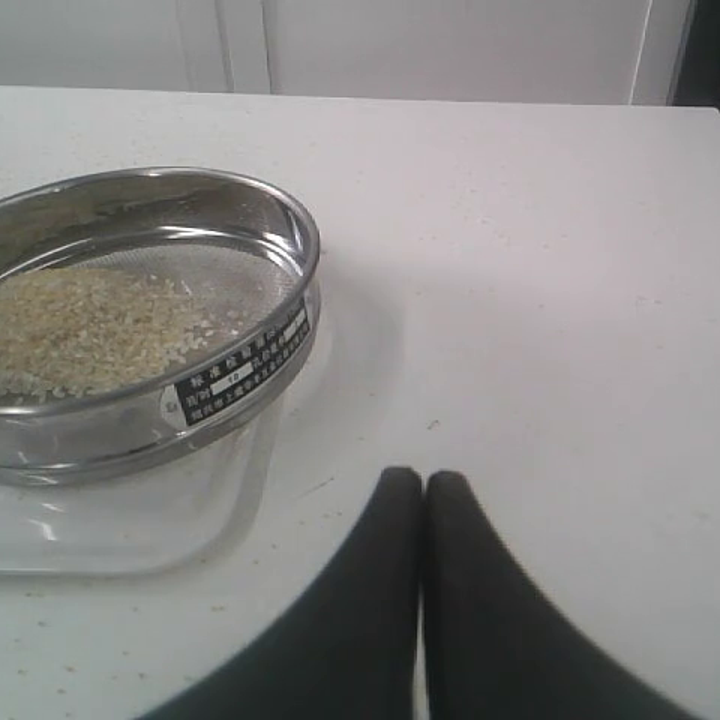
The fingertips would draw even with the sieve at (x=227, y=236) after a forward move of 13.4 in.
Laterally, the sieve at (x=227, y=236) lies away from the gripper tips by 4.5 in left.
